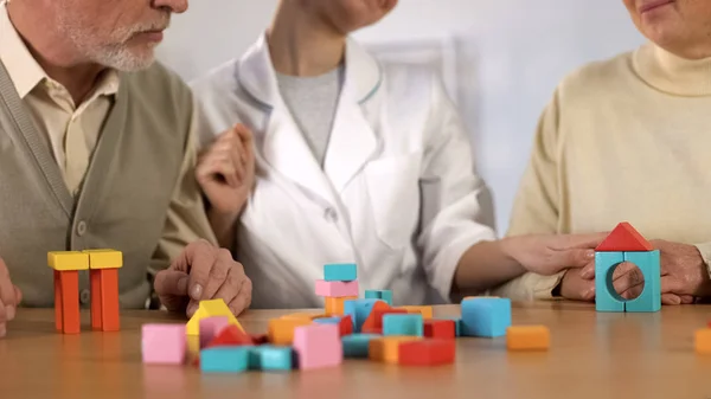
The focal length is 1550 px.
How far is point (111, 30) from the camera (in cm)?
212.3
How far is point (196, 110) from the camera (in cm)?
232.5
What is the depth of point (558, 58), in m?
2.498
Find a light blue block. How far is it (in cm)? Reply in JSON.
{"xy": [606, 282], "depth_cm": 184.9}
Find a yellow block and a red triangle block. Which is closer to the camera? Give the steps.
Yellow block: at (210, 313), depth ≈ 162.6 cm
Red triangle block: at (625, 240), depth ≈ 183.3 cm
Comparison: 162.6 < 183.3
Closer: yellow block
